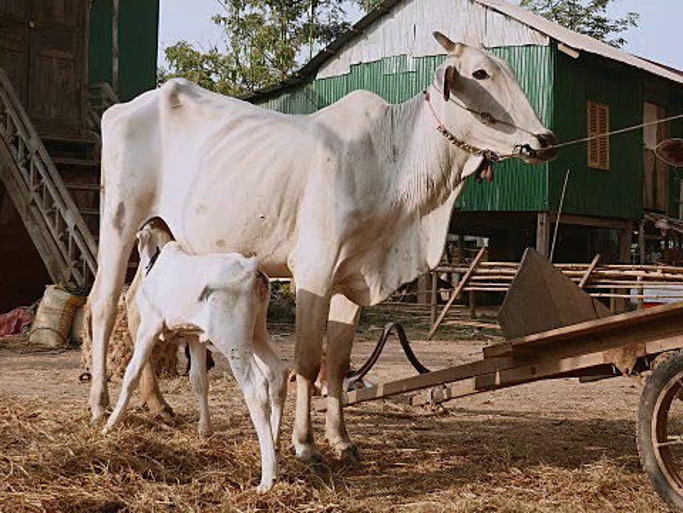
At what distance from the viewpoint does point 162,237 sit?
5.87 metres

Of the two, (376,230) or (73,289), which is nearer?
(376,230)

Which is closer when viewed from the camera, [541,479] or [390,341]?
[541,479]

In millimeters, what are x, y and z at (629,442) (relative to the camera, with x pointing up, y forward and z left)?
(-1157, 6055, -1795)

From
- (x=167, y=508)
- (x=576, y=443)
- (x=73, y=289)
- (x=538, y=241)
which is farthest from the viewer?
(x=538, y=241)

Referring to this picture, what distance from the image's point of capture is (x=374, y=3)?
3869 cm

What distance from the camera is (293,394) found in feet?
25.7

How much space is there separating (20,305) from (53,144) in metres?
2.60

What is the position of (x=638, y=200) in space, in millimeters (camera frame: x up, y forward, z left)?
(1213, 20966, -6401)

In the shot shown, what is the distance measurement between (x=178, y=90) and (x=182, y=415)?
214 cm

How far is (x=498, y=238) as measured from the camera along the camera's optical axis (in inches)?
990

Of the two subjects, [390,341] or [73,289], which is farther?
[390,341]

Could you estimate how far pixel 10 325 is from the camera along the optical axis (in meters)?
13.2

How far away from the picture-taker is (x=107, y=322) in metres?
6.21

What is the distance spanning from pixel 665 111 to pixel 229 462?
1962 centimetres

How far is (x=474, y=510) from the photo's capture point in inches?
164

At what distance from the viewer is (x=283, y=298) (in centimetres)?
1807

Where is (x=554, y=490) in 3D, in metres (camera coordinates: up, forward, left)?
(-1.11, 4.62, -1.01)

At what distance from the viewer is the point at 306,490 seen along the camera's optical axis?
4.29 m

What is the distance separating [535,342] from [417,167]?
51.8 inches

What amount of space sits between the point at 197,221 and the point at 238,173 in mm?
381

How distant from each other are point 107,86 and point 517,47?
8.15 metres

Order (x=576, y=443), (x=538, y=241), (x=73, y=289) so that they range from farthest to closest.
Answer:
1. (x=538, y=241)
2. (x=73, y=289)
3. (x=576, y=443)
